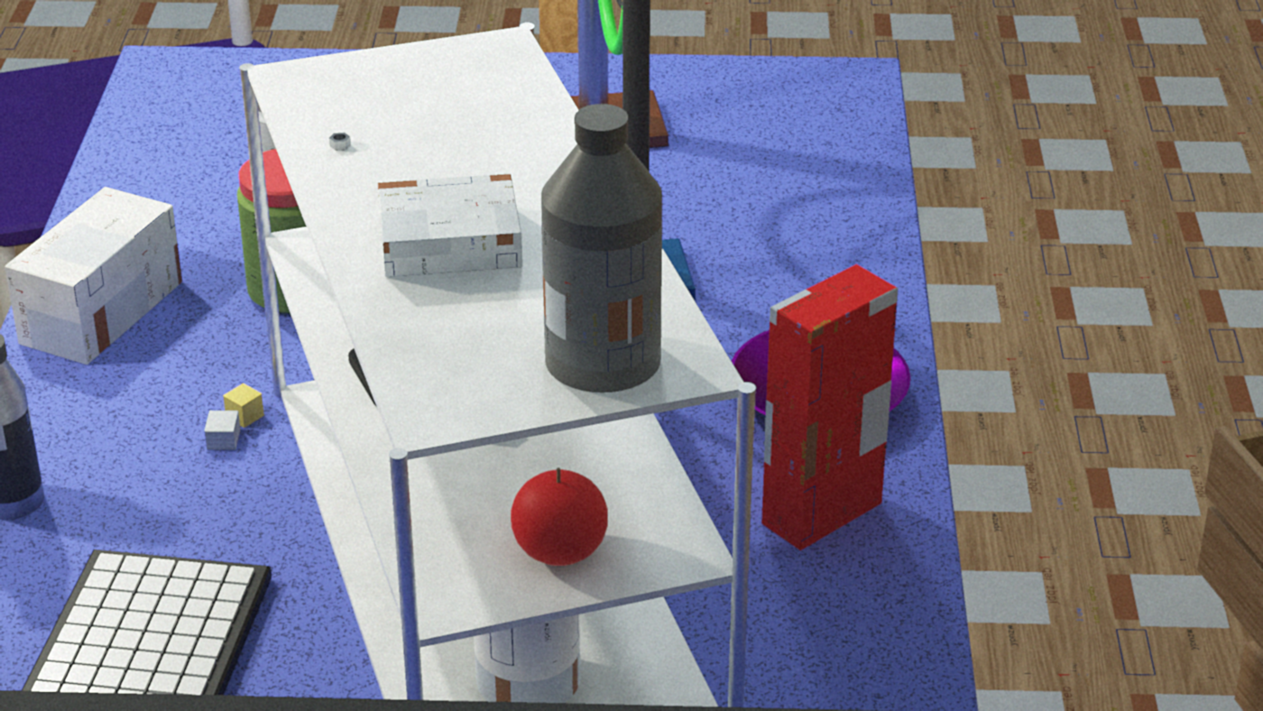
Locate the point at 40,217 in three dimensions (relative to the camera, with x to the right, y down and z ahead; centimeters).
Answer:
(-73.8, -17.2, 301.2)

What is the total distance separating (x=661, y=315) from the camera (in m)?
1.47

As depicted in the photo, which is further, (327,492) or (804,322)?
(327,492)

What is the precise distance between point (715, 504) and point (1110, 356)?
1903 millimetres

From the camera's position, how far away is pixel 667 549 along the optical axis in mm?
1506

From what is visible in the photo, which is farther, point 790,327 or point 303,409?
point 303,409

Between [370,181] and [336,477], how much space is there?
0.29m

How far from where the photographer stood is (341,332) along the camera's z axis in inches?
66.97

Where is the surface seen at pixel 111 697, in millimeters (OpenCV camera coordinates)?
(-197, 129, 915)

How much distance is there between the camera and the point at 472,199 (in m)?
1.53

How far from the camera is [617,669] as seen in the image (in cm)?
162.3

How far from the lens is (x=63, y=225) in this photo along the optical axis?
1.95 meters

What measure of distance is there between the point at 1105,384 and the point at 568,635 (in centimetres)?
208.4

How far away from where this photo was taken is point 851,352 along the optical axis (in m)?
1.67

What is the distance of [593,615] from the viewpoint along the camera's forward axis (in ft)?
5.47

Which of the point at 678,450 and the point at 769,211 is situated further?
the point at 769,211

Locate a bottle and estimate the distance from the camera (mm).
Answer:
(602, 260), 1349 mm

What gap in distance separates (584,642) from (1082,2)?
3.11m
